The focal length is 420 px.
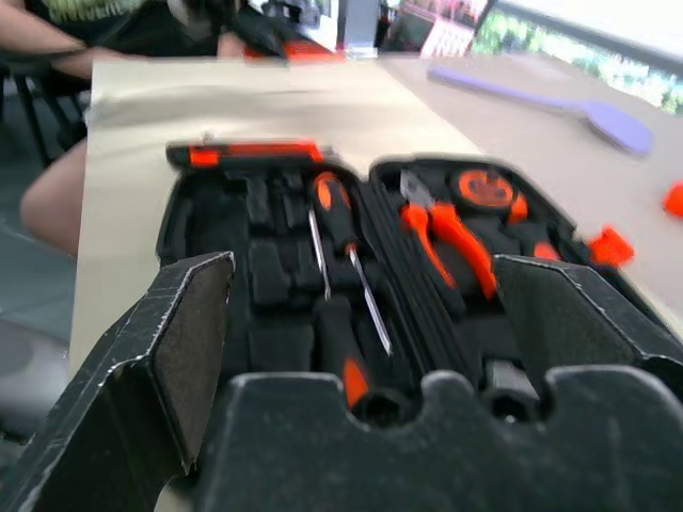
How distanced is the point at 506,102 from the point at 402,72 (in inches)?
6.01

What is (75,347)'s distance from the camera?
23.0 cm

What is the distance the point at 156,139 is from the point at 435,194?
271 millimetres

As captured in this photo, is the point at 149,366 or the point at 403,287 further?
the point at 403,287

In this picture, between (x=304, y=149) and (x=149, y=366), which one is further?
(x=304, y=149)

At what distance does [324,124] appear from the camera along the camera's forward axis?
0.45 metres

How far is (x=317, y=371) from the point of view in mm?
216

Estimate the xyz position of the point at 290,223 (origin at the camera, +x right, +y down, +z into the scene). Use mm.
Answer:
(-32, -23, 300)

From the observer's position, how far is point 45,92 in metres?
0.92

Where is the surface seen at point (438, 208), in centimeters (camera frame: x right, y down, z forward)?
(7.8, -3.6, 32.0)

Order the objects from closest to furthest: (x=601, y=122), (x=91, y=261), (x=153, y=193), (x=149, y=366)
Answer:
1. (x=149, y=366)
2. (x=91, y=261)
3. (x=153, y=193)
4. (x=601, y=122)

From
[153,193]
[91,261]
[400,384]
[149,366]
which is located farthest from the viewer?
[153,193]

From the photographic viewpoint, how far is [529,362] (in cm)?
8.5

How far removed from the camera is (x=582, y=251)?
0.30 m

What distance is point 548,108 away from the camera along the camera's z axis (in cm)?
58.2

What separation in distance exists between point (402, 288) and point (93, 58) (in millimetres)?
897

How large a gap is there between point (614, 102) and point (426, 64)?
0.30 m

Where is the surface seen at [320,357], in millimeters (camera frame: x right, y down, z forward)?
(-8, 53, 219)

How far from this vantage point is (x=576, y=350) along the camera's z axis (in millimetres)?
69

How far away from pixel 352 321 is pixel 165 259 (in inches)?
4.61

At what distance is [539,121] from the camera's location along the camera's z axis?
1.779 feet

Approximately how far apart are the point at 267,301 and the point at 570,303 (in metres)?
0.19

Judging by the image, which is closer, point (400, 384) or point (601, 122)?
point (400, 384)
